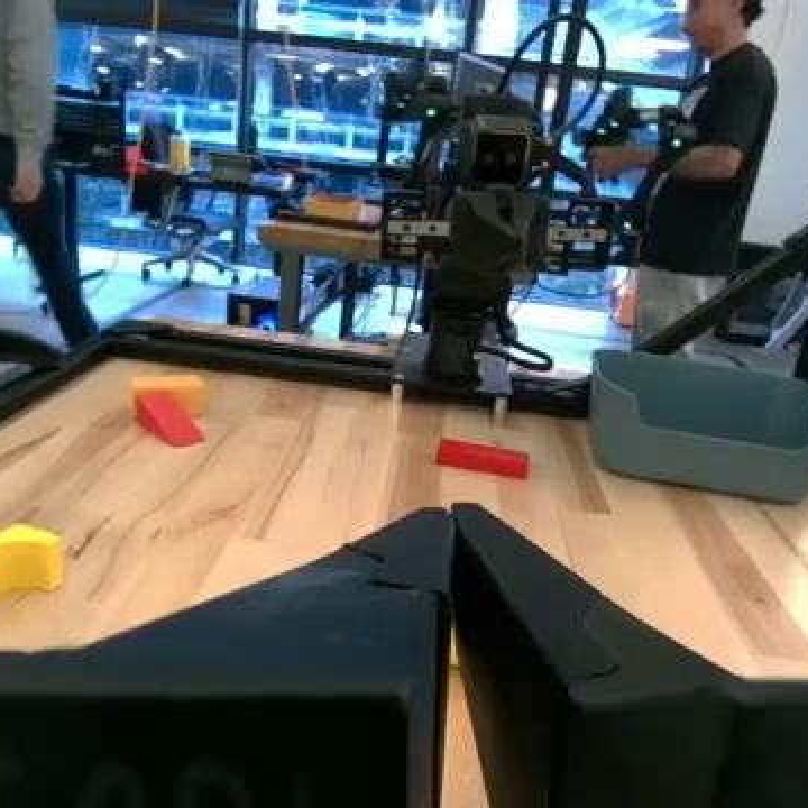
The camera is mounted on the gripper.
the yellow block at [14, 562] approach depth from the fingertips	0.24 m
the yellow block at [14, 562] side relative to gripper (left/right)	Left
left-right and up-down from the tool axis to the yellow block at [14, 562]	0.20 m left and 0.15 m down
